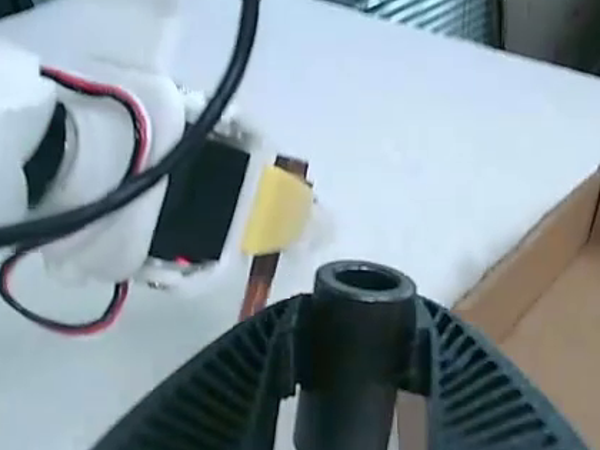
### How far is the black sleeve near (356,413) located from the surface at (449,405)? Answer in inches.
1.1 in.

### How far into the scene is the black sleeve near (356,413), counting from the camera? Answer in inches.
4.6 in.

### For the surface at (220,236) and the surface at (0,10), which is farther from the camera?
The surface at (0,10).

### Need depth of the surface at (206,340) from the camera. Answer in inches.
10.9 in.

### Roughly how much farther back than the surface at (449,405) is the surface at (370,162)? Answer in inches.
10.8 in.

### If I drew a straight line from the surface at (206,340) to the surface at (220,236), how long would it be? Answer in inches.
5.1 in.

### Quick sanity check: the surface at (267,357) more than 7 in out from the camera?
No.

